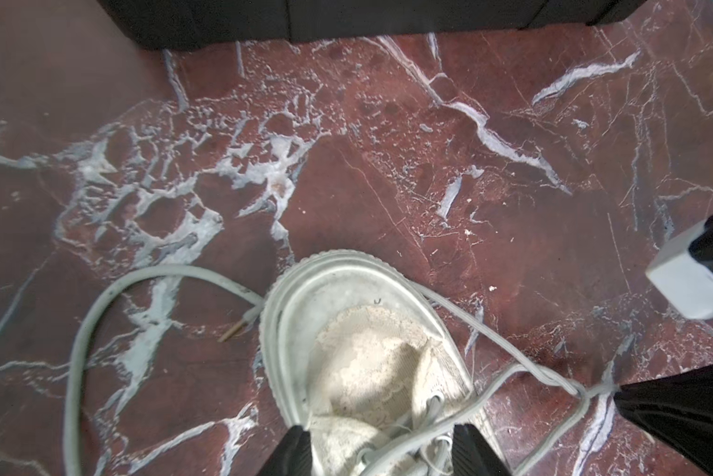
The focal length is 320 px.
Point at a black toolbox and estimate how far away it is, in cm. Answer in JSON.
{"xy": [321, 6], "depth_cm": 19.2}
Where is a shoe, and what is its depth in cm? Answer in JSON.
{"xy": [360, 319], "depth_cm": 15.2}
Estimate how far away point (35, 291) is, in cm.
16.6
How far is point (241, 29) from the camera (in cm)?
19.8
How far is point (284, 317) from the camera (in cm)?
14.3
